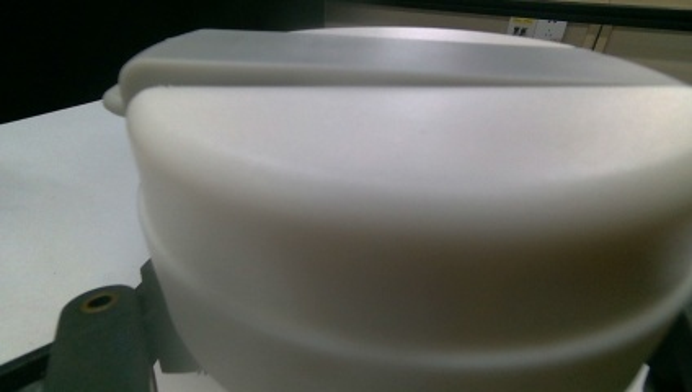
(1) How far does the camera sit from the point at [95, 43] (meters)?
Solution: 0.752 meters
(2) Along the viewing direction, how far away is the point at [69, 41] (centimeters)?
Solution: 71.3 centimeters
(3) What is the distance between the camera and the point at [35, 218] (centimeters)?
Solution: 25.2 centimeters
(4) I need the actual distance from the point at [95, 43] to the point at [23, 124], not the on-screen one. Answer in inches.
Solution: 18.1 inches
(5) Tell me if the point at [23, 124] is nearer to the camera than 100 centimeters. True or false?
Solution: true
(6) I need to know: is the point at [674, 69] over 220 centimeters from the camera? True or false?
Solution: false
